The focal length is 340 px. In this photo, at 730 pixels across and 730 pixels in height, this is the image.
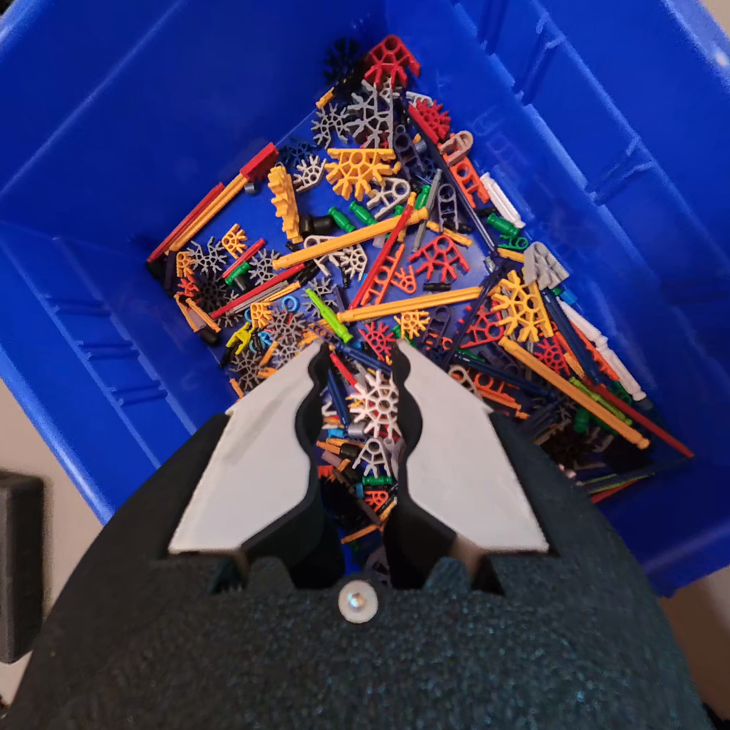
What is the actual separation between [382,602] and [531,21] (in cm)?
16.5

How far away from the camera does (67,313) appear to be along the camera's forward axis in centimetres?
14.5

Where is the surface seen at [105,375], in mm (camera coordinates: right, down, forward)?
(-108, 5, 142)

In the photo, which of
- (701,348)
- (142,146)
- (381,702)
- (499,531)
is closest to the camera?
(381,702)

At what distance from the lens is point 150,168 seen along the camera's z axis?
0.555 ft

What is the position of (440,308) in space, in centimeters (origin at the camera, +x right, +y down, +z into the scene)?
(4.0, -2.9, 18.6)

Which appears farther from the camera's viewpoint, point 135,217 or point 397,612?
point 135,217

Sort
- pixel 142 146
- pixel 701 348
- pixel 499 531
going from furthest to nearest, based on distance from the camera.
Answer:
pixel 142 146 → pixel 701 348 → pixel 499 531

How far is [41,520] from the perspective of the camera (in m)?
0.239

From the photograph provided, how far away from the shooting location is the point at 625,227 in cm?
12.9

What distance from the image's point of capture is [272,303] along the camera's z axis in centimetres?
20.4

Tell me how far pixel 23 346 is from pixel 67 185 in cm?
7.7

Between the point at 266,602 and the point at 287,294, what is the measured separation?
0.172 meters

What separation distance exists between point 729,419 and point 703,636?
0.139 meters

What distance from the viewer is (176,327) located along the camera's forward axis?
0.651 ft

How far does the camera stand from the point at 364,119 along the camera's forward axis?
0.600ft

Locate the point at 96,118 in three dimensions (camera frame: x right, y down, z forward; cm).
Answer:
(-10.5, -9.6, 13.9)

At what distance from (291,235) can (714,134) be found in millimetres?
164

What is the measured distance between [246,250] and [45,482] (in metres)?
0.219

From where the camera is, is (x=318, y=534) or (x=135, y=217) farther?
(x=135, y=217)

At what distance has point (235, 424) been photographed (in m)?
0.090

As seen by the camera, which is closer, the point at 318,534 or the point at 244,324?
the point at 318,534

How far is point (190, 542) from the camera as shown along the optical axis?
61 mm
